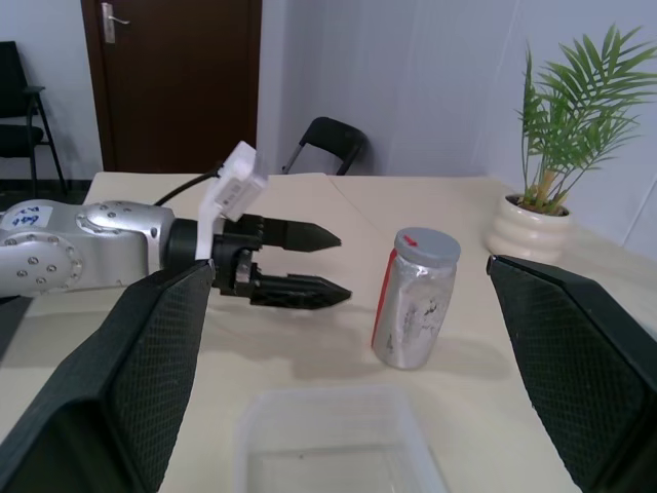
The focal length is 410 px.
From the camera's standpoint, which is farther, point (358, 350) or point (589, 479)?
point (358, 350)

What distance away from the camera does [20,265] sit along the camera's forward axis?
24.9 centimetres

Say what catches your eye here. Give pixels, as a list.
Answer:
- dark door [169, 82]

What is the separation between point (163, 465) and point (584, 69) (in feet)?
1.89

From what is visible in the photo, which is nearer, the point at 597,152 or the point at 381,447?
the point at 381,447

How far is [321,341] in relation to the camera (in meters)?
0.35

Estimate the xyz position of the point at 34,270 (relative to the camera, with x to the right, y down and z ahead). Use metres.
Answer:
(-0.182, 0.019, 0.252)

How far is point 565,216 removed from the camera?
1.691ft

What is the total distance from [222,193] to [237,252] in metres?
0.04

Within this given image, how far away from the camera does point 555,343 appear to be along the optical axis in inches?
2.91

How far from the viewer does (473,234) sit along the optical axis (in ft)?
2.02

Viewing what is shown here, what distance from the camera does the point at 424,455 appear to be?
0.24 m

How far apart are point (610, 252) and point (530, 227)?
223mm

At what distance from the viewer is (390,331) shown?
322 mm

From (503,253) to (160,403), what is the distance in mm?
551

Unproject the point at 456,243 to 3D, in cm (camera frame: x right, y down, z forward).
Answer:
(10.3, 0.2, 31.1)

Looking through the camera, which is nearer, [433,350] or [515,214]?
[433,350]

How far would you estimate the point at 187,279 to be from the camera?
0.273ft
